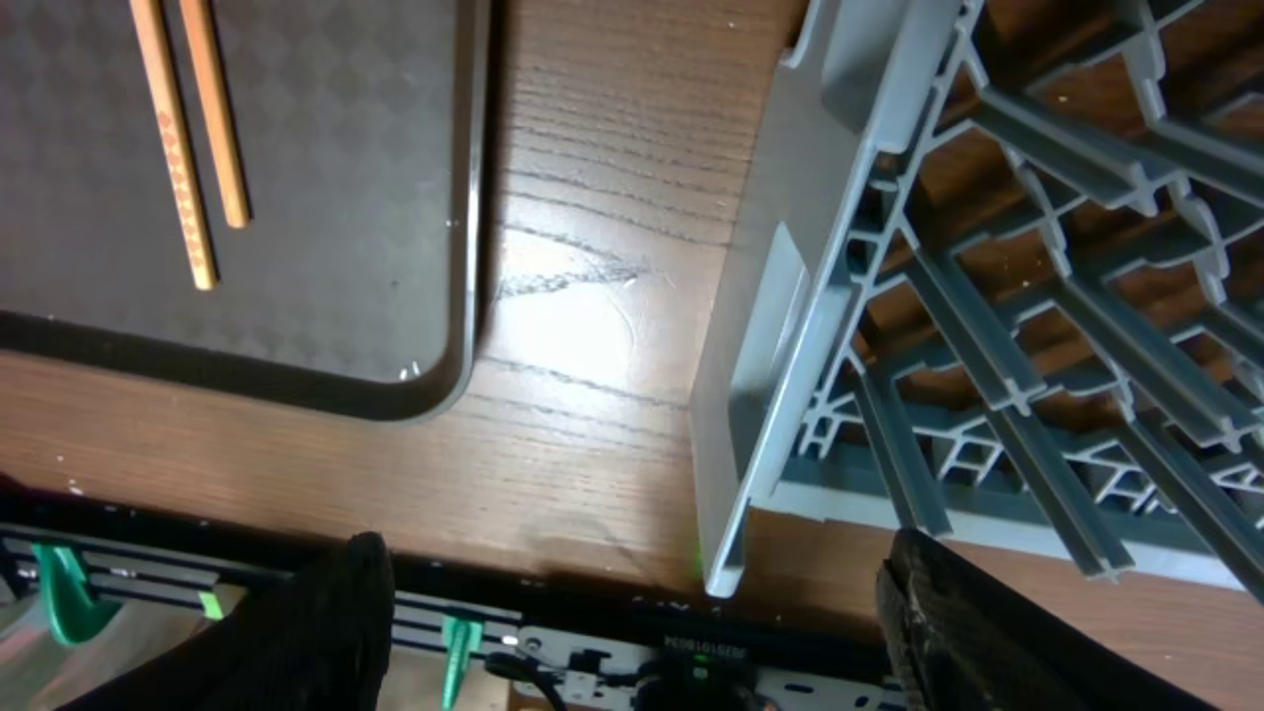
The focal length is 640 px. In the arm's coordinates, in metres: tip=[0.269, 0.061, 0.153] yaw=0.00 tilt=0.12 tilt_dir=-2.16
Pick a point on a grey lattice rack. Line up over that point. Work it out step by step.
Grey lattice rack: pixel (1134, 494)
Where the gripper would land: (660, 218)
Offset right in the image ≈ 0.201 m
Offset up in the image ≈ -0.104 m
Image right, in the arm's axes = (cos(yaw), sin(yaw)) = (cos(0.00), sin(0.00)) = (1.000, 0.000)
Image up, in the arm's axes = (-sin(yaw), cos(yaw)) = (0.000, 1.000)
Move = offset right · image right + offset up · image up = 0.201 · (1.000, 0.000) + (-0.104) · (0.000, 1.000) = (0.201, -0.104) m
Target = tip + move = (0.269, 0.061) + (0.201, -0.104) = (0.470, -0.043) m
Distance to move = √(0.201² + (-0.104)²) = 0.226 m
Lined up before the move (within 0.02 m)? 0.226 ≥ 0.02, so no
